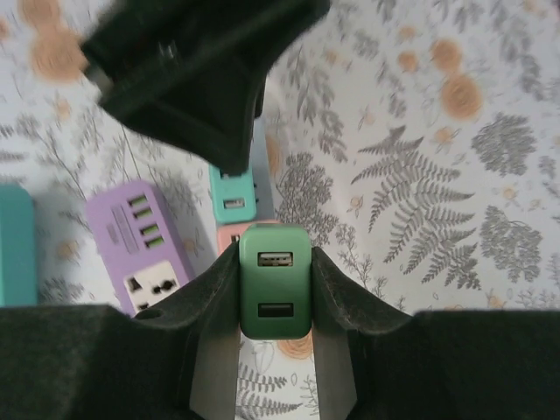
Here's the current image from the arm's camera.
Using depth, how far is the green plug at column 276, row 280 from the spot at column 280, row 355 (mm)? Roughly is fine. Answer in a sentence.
My estimate is 180 mm.
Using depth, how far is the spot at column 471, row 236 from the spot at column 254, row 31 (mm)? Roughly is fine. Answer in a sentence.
My estimate is 270 mm.
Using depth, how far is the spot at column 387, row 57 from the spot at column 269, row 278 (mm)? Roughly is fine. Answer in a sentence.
My estimate is 264 mm.
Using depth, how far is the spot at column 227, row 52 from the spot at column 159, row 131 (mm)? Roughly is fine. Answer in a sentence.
My estimate is 57 mm.
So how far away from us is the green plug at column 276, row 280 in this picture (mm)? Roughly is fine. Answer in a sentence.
It's roughly 120 mm from the lens.
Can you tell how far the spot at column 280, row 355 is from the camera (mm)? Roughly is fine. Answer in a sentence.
It's about 274 mm away.
